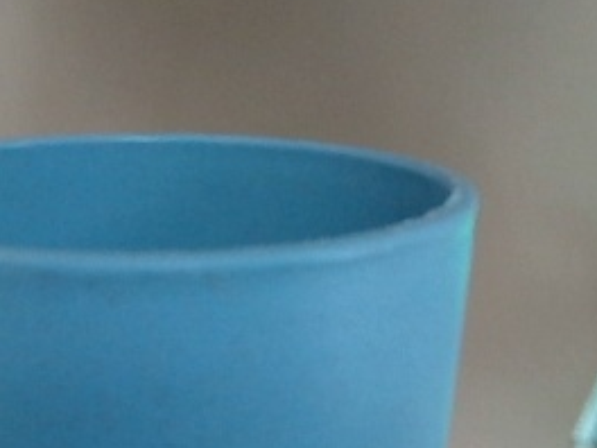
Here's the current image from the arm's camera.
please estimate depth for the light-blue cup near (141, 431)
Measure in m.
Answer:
Approximately 0.081 m.
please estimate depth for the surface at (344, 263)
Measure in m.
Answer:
Approximately 0.087 m.
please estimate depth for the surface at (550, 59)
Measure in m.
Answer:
Approximately 0.449 m.
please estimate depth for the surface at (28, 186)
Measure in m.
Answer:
Approximately 0.142 m.
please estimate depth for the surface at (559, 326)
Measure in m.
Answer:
Approximately 0.532 m.
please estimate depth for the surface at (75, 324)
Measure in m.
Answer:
Approximately 0.077 m.
